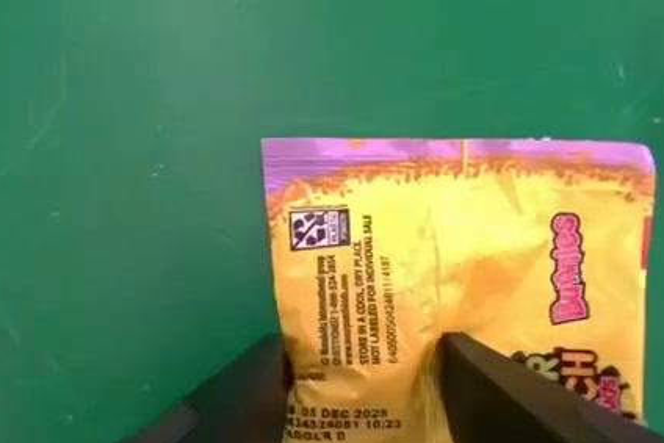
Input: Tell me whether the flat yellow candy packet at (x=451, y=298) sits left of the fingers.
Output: no
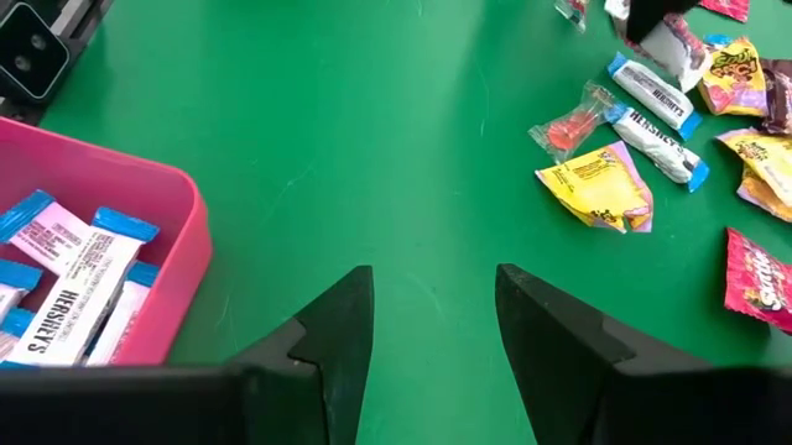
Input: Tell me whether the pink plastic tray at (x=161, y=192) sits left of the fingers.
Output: yes
